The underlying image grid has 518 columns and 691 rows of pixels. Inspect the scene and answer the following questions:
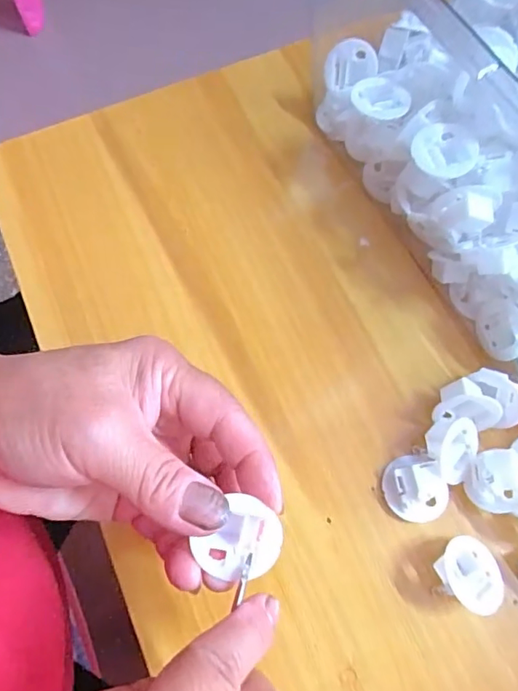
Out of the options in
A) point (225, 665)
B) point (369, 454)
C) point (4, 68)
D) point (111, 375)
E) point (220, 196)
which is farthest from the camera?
point (4, 68)

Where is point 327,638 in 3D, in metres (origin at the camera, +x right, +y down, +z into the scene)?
(0.032, 0.140, 0.248)

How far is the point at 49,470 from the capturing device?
0.174 metres

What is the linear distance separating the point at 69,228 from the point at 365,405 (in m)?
0.212

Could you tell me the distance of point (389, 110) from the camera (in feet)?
0.930

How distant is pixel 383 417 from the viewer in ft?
0.926

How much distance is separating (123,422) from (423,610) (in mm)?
177

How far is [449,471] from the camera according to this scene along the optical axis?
0.260m

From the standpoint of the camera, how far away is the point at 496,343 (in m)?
0.282

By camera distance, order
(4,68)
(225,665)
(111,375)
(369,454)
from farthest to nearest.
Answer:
(4,68)
(369,454)
(111,375)
(225,665)

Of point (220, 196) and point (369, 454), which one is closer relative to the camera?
point (369, 454)

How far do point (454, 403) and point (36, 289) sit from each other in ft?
0.810

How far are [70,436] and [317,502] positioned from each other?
0.463ft

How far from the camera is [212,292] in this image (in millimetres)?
315

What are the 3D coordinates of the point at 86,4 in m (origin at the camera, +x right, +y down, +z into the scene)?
(-0.357, -0.705, 1.075)

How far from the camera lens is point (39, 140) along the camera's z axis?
34.2 cm

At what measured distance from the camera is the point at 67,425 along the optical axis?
0.172 m

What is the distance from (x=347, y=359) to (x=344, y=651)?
0.145 m

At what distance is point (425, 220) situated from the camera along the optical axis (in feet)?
0.915

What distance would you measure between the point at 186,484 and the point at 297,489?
10.0 centimetres

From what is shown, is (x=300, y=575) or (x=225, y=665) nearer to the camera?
(x=225, y=665)

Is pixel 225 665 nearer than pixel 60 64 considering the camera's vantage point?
Yes

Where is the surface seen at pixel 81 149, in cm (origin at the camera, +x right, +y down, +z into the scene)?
(-11.6, -12.8, 34.0)
